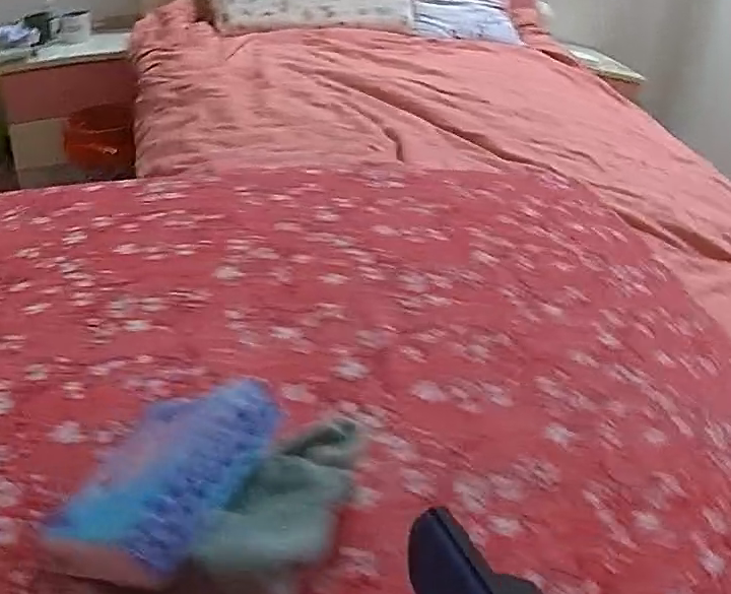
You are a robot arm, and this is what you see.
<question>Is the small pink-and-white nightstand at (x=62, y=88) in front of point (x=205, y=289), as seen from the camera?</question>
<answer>No</answer>
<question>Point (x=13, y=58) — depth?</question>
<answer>153.0 centimeters</answer>
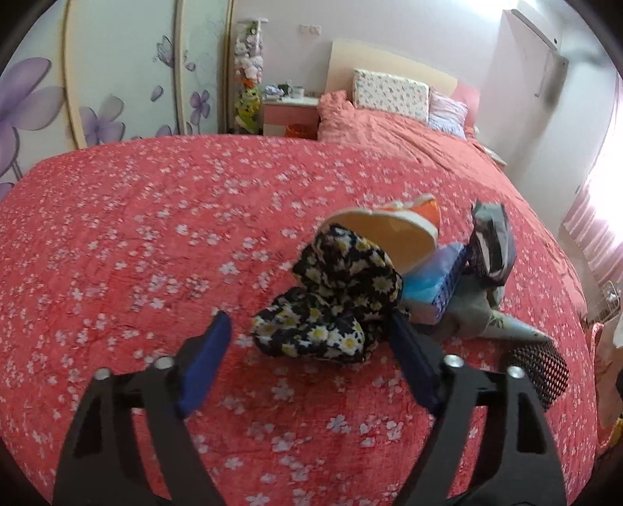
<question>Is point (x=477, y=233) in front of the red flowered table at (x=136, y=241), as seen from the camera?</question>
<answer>Yes</answer>
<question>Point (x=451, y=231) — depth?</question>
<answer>23.0 centimeters</answer>
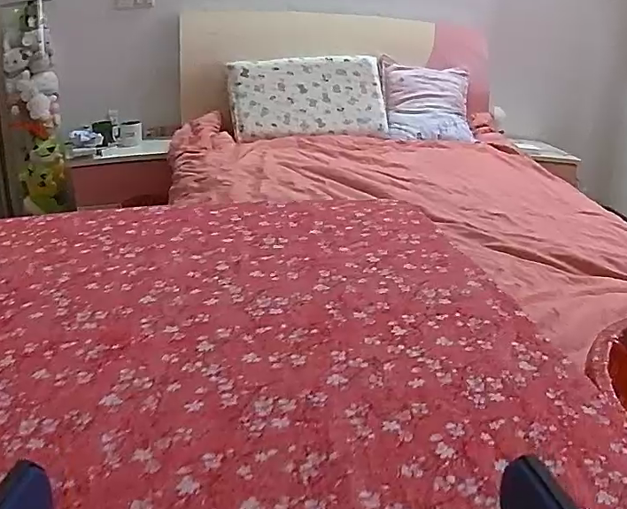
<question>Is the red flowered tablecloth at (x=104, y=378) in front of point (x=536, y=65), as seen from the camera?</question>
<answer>Yes</answer>
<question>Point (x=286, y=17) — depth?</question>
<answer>223.2 centimeters</answer>
